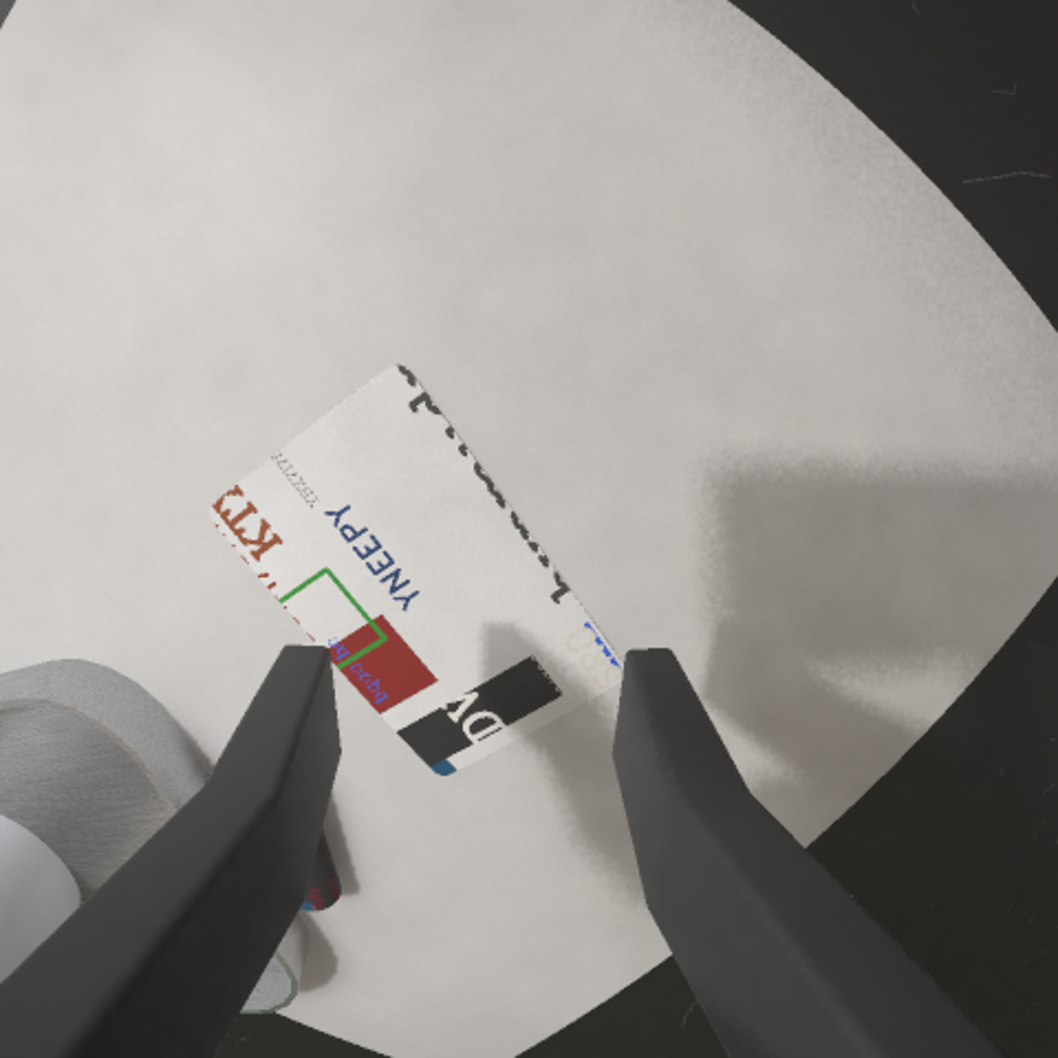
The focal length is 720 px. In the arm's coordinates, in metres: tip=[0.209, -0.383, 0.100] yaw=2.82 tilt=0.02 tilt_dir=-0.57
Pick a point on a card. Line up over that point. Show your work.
Card: pixel (417, 576)
Where the gripper would land: (484, 556)
Offset right in the image: about -0.014 m
Offset up in the image: about -0.006 m
Image right, in the arm's axes = (cos(yaw), sin(yaw)) = (cos(2.82), sin(2.82)) = (-0.949, 0.316)
Image up, in the arm's axes = (-sin(yaw), cos(yaw)) = (-0.316, -0.949)
Move = offset right * image right + offset up * image up = -0.014 * (-0.949, 0.316) + (-0.006) * (-0.316, -0.949) = (0.015, 0.001) m
New position = tip + move = (0.209, -0.383) + (0.015, 0.001) = (0.224, -0.382) m
Length of the move = sqrt(0.015^2 + 0.001^2) = 0.015 m
Lined up before the move (within 0.02 m)? 0.015 < 0.02, so yes
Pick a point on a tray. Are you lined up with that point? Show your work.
Tray: pixel (31, 776)
Where the gripper would land: (484, 556)
Offset right in the image: about -0.133 m
Offset up in the image: about -0.075 m
Image right, in the arm's axes = (cos(yaw), sin(yaw)) = (cos(2.82), sin(2.82)) = (-0.949, 0.316)
Image up, in the arm's axes = (-sin(yaw), cos(yaw)) = (-0.316, -0.949)
Move = offset right * image right + offset up * image up = -0.133 * (-0.949, 0.316) + (-0.075) * (-0.316, -0.949) = (0.150, 0.029) m
New position = tip + move = (0.209, -0.383) + (0.150, 0.029) = (0.359, -0.354) m
Length of the move = sqrt(0.150^2 + 0.029^2) = 0.153 m
Lined up (within 0.02 m)? 0.153 >= 0.02, so no
